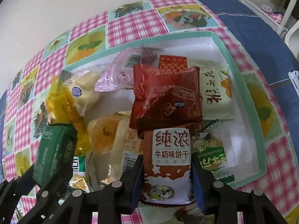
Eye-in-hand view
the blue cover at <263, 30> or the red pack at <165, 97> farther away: the blue cover
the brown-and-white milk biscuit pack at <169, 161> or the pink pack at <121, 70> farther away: the pink pack
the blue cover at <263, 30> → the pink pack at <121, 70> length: 36.7 cm
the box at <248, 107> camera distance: 15.3 cm
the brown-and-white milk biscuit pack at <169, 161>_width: 3.7 cm
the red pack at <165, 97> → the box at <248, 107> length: 11.3 cm
